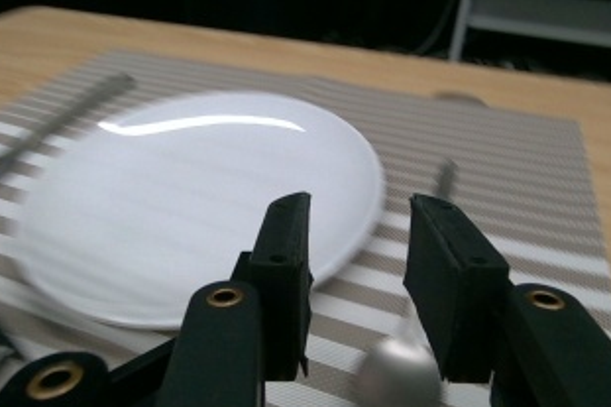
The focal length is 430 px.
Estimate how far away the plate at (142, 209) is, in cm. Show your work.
Actual size ≈ 19.5 cm
Edge pixels: (18, 262), (371, 149)
Apparent size = √((371 - 18)² + (262 - 149)²) = 371 px
Depth = focal length × actual size / apparent size = 430 × 19.5 / 371 = 22.6 cm
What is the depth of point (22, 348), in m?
0.184
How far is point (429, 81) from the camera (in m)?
0.382
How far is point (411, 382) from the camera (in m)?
0.166
